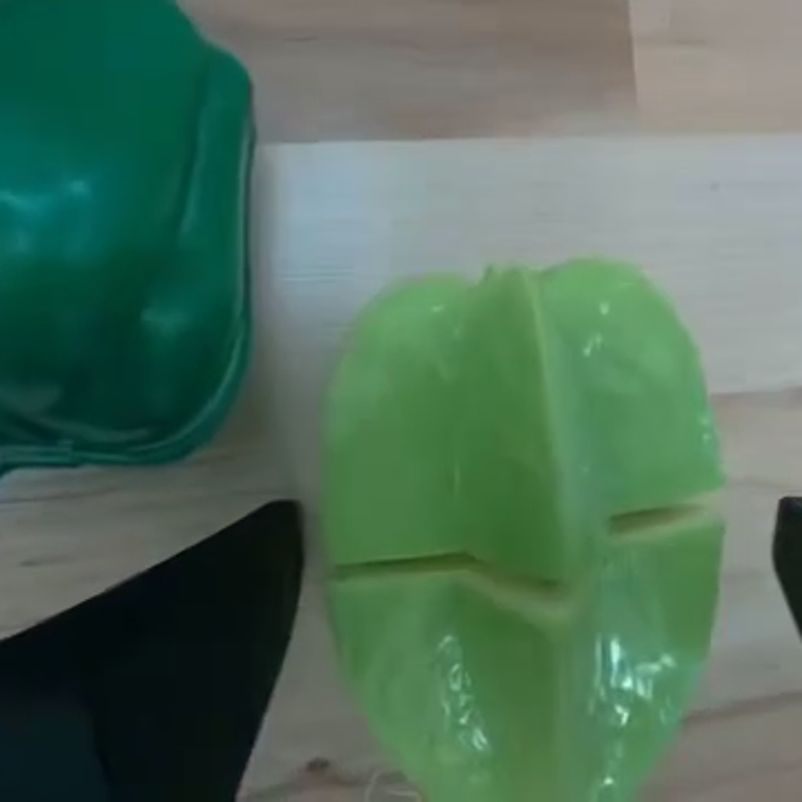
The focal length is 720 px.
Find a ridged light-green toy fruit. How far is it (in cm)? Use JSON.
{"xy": [515, 517], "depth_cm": 7.4}
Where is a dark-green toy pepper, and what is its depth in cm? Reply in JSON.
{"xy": [12, 252], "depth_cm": 6.0}
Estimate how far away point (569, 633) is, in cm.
7.5
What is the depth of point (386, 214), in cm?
10.8
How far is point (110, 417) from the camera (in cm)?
7.2
